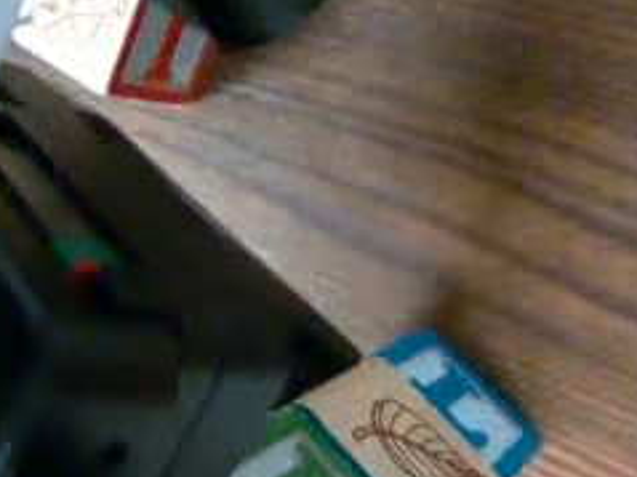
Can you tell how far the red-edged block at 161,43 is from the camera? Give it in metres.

0.179 m

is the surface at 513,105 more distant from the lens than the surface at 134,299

yes

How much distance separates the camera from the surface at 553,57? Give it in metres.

0.166 m

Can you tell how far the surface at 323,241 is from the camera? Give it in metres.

0.186 m

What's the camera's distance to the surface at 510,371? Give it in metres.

0.169 m

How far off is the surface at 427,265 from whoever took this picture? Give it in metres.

0.176 m

